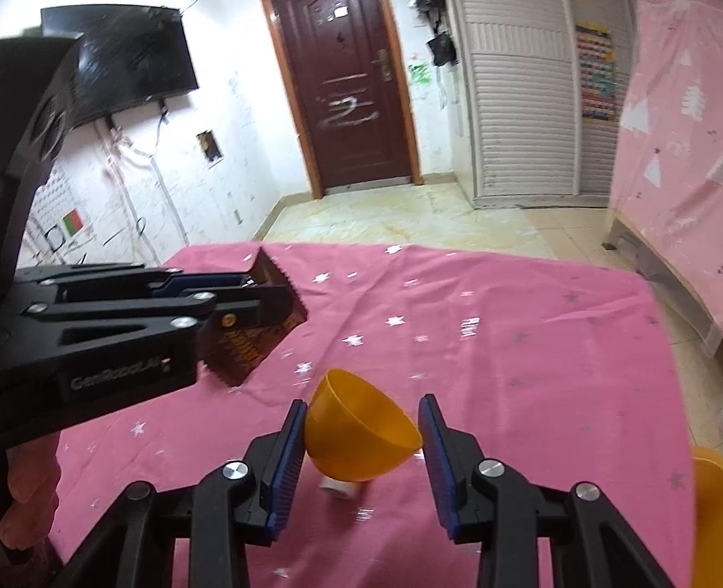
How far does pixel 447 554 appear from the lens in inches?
4.38

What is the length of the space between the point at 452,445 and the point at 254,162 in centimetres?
255.7

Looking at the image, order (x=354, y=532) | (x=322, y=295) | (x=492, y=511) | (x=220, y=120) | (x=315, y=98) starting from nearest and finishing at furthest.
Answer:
(x=492, y=511), (x=354, y=532), (x=322, y=295), (x=220, y=120), (x=315, y=98)

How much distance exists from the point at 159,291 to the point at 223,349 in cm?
4.3

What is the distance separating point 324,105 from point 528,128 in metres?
1.496

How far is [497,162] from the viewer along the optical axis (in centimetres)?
186.9

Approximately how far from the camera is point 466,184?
7.136 feet

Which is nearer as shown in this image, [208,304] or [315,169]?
[208,304]

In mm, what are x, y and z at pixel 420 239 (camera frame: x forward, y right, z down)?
(1872, 335, -313)

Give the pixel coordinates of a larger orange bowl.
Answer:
(714, 540)

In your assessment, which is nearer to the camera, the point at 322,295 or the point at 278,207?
the point at 322,295

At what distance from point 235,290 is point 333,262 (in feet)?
0.655

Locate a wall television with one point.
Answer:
[132,58]

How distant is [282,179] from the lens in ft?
8.658

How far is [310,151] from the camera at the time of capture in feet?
8.106

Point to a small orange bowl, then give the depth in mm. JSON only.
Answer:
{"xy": [360, 433], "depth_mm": 93}

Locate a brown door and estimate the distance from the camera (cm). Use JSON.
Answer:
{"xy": [346, 81], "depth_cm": 215.5}

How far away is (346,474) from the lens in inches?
3.88

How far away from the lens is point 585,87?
1.469 meters

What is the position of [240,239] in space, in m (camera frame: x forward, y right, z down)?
(1.991, -0.762, -0.353)

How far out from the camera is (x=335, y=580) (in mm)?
108
